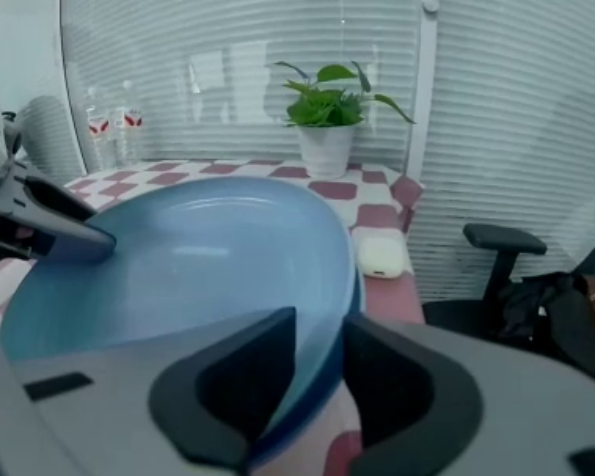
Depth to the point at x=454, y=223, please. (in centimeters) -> 51.7 cm.
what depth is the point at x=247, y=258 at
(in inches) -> 7.4 in.
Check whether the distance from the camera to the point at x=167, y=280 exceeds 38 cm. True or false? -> False.
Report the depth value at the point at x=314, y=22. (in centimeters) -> 35.2 cm.
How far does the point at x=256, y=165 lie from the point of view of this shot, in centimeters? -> 50.0 cm.
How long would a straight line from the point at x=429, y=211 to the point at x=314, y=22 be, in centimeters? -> 49.3 cm.
